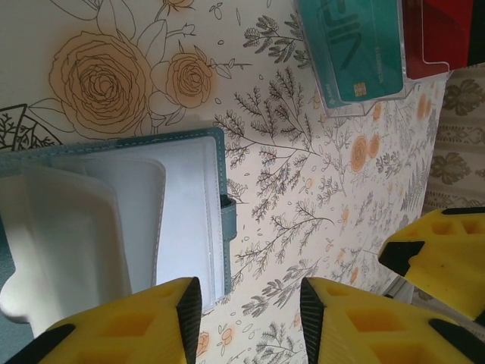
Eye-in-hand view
Hand cam up/down from the gripper axis for the teal chip card at (356, 50) - Up.
the teal chip card at (356, 50) horizontal offset from tool tip - Right 72 mm.
sensor-to-teal chip card at (356, 50) distance - 195 mm.
